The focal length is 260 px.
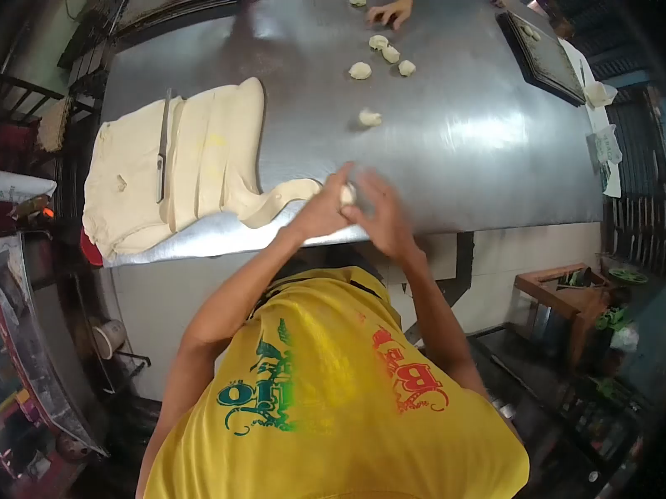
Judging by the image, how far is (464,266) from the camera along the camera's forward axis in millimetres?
1553

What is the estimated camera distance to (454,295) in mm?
1582

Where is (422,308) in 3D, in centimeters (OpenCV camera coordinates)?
(15.1, 9.8, 40.3)

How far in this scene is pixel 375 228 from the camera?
1.337 feet

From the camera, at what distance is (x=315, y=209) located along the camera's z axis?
0.413 m

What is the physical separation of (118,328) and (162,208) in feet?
5.212

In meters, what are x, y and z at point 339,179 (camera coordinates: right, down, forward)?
(0.012, -0.122, 0.433)

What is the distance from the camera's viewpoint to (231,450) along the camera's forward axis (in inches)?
5.48

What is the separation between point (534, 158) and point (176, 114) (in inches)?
42.21

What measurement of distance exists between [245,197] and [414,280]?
368mm

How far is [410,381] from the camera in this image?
0.673 ft

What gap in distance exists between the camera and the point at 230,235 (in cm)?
55.3

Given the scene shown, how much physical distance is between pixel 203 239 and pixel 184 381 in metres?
0.379

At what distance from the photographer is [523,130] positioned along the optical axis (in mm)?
599

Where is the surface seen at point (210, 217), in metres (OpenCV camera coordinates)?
(-0.282, -0.074, 0.537)

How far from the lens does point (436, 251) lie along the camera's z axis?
57.78 inches

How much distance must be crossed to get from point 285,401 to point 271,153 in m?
0.501
